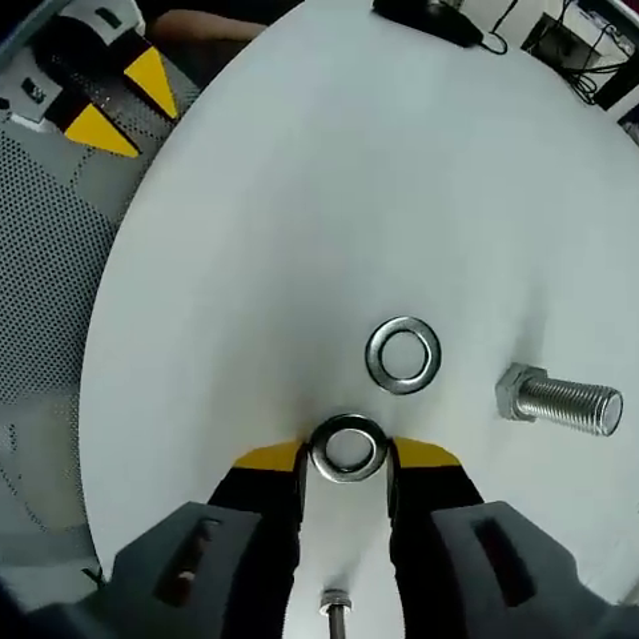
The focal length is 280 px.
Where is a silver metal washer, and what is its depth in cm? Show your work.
Location: (400, 325)
Endpoints: (376, 383), (431, 328)
Apparent size = √((431 − 376)² + (383 − 328)²) = 78 px
Real size ≈ 3.6 cm
Depth = focal length × real size ÷ apparent size = 280 × 3.6 ÷ 78 = 12.9 cm
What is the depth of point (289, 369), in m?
0.12
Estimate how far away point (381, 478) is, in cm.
12.0
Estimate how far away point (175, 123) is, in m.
0.14
